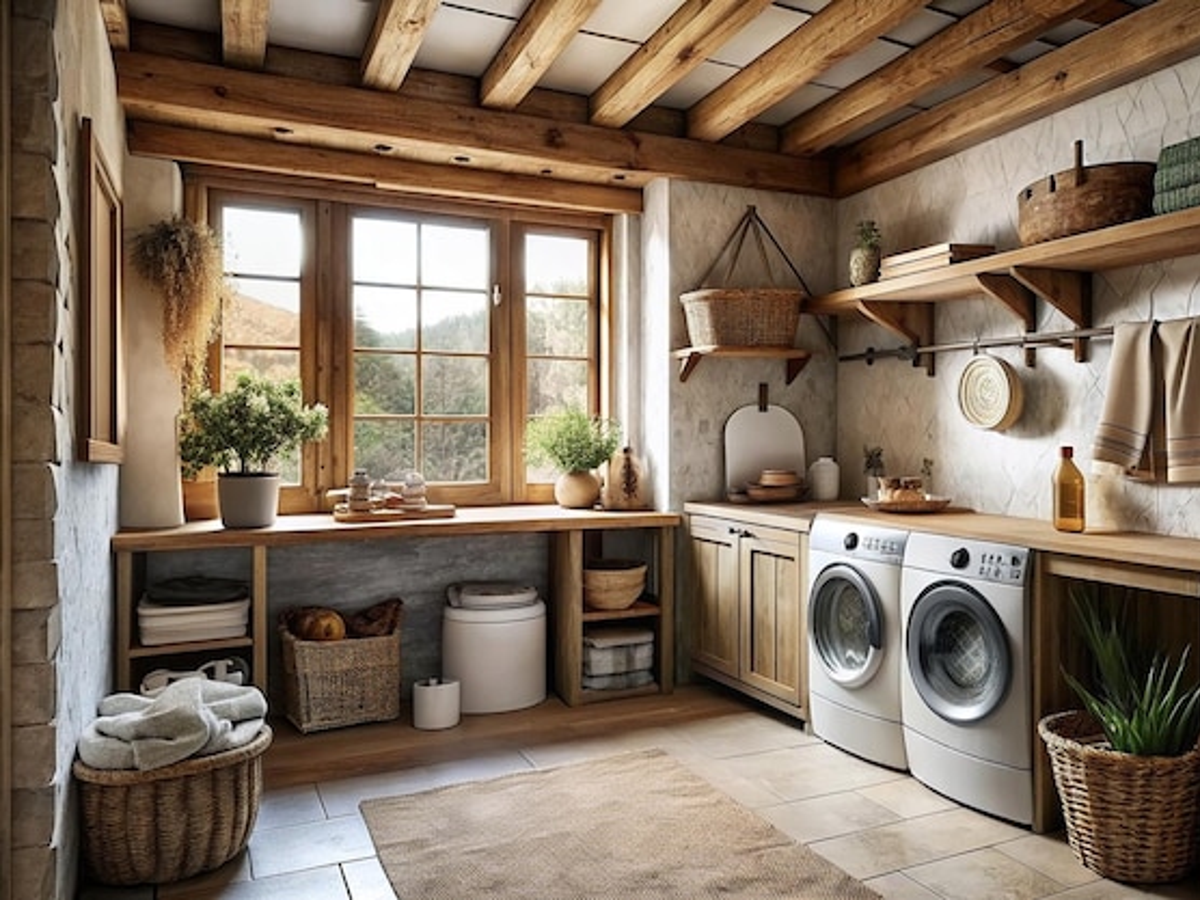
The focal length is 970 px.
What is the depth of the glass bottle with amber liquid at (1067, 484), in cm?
302.3
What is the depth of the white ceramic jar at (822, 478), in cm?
435.5
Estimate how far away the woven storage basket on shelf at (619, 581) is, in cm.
415.6
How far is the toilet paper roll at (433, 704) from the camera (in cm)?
374.4
